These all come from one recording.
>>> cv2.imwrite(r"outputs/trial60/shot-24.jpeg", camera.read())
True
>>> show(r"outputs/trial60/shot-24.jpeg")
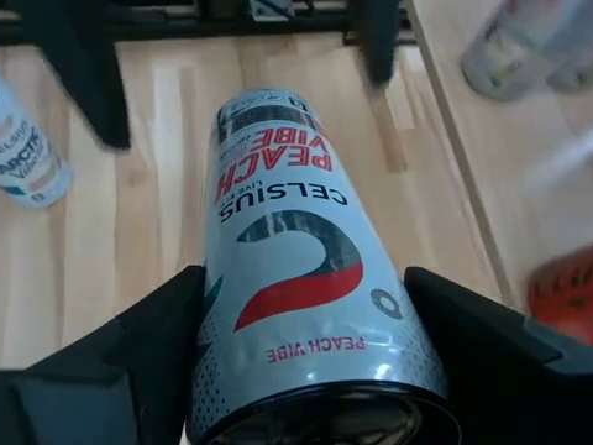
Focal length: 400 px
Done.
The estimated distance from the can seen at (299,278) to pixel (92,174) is 37 centimetres.
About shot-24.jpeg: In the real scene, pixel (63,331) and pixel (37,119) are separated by 22 centimetres, point to point.
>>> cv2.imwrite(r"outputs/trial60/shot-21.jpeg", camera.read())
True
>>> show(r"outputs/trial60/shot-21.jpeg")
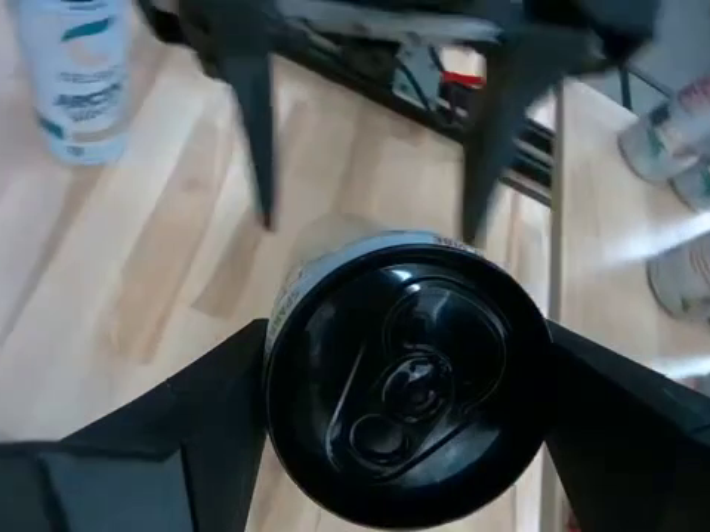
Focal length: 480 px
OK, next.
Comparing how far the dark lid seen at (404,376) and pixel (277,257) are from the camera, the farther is pixel (277,257).
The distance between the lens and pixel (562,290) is 31 centimetres.
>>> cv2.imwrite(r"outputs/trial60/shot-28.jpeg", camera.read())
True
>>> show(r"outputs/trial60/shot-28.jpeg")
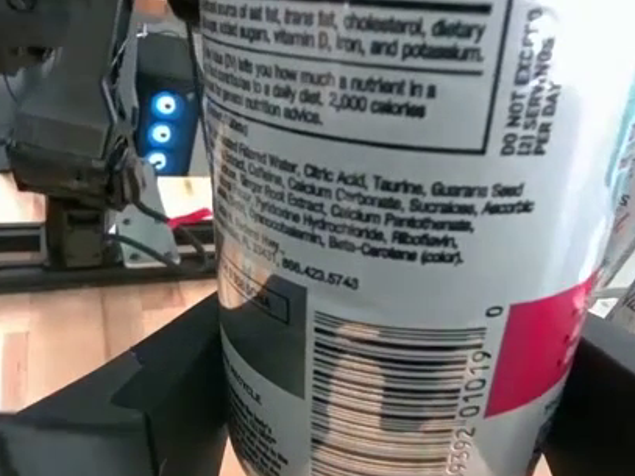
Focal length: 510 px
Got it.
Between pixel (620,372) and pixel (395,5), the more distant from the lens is pixel (620,372).
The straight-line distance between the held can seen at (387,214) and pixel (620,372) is 4 centimetres.
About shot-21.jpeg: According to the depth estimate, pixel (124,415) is 6 centimetres from the camera.
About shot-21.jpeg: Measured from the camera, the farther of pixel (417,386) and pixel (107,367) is pixel (107,367).
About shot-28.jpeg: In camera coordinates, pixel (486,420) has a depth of 7 centimetres.
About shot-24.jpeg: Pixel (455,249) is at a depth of 41 centimetres.
